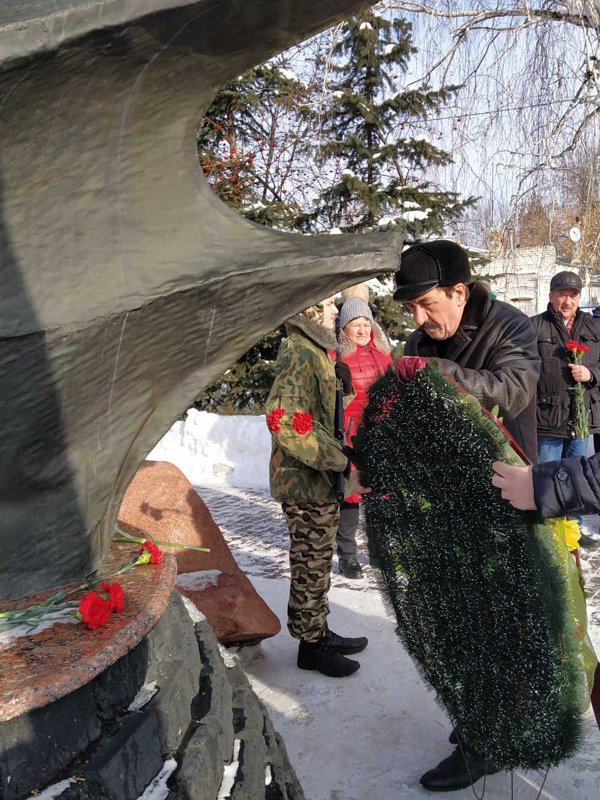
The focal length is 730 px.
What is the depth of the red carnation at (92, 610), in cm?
164.4
